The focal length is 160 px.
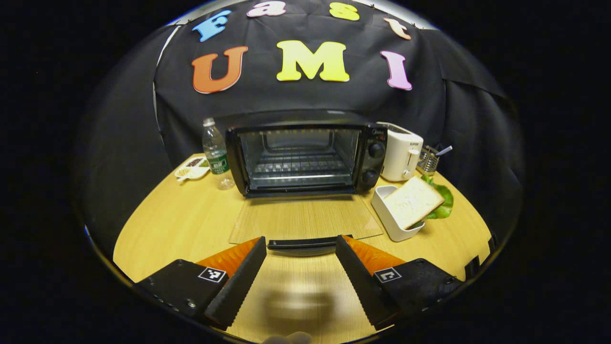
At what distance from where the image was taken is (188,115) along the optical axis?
1.790ft

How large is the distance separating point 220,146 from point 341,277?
39.9cm

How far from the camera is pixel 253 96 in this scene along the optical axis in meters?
0.563

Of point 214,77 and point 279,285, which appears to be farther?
point 214,77

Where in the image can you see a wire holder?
(429,160)

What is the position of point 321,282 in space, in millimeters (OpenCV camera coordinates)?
(27, 186, 180)

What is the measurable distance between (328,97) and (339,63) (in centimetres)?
21.5

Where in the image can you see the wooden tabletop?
(176, 224)

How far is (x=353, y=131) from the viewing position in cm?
29.0

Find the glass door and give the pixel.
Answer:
[305, 220]

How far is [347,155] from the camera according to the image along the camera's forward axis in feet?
1.167

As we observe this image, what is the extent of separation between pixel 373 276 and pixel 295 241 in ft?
0.582

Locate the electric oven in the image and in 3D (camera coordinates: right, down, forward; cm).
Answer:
(305,157), at (0.7, -6.1, 43.7)

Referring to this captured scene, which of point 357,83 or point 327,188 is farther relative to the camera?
point 357,83

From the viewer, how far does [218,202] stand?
33.8 cm

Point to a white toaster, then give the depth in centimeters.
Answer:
(402, 152), 33.3 centimeters

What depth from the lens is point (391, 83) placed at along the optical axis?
532 mm

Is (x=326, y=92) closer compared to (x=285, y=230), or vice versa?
(x=285, y=230)

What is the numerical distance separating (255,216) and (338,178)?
217 mm

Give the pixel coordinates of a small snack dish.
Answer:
(192, 168)

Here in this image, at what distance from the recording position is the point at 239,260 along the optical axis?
88 millimetres

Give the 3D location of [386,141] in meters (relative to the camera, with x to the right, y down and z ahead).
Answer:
(0.170, -0.082, 0.272)

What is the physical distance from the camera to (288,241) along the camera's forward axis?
0.742 ft
